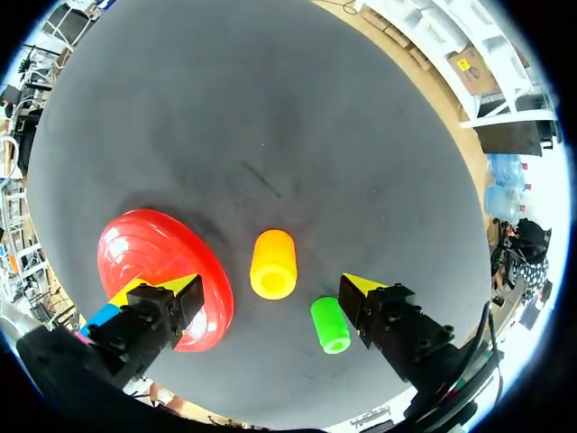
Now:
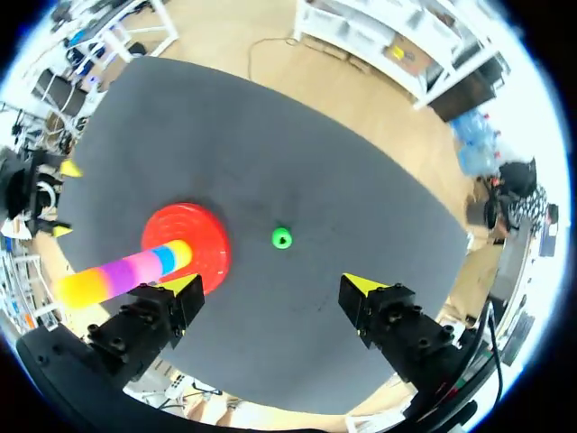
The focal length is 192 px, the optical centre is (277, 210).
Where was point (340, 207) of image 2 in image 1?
[416, 274]
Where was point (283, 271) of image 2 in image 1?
[307, 343]
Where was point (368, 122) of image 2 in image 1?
hidden
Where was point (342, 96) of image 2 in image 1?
hidden
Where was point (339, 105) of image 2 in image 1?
hidden
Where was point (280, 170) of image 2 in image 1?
[360, 195]
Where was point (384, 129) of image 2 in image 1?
hidden
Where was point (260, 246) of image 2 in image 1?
[283, 313]
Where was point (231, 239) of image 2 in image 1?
[235, 294]
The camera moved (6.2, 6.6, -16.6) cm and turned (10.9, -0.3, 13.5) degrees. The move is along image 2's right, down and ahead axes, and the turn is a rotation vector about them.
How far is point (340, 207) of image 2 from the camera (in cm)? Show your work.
In image 1: (416, 274)
Lens distortion: too large to triangulate
Estimated depth ≈ 31.4 cm
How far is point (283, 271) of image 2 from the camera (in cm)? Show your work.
In image 1: (307, 343)
Lens distortion: too large to triangulate
Estimated depth ≈ 31.1 cm
